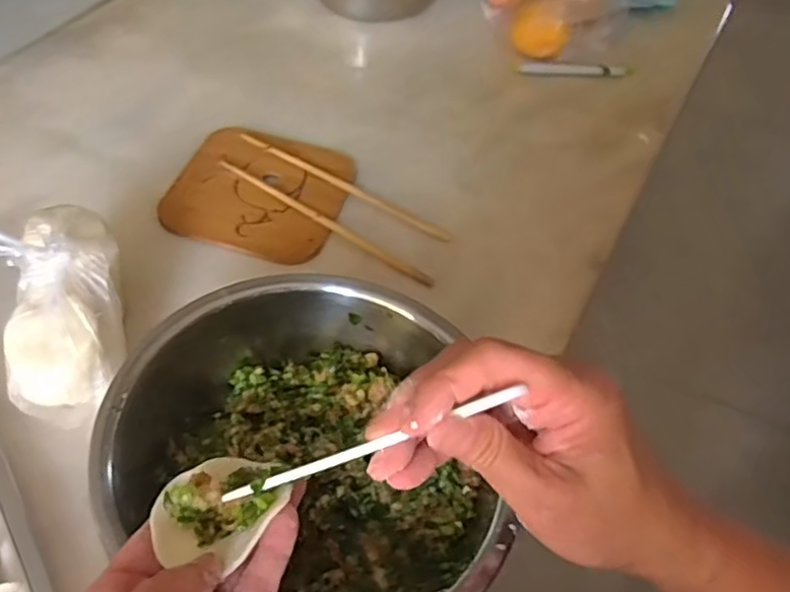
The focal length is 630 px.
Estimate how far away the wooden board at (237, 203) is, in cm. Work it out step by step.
Endpoints: (179, 172), (339, 217)
Actual span ≈ 15.8 cm
Span in the image = sqrt((339 - 179)^2 + (217 - 172)^2) = 166 px
Distance = focal length * actual span / span in the image = 630 * 15.8 / 166 = 60.0 cm
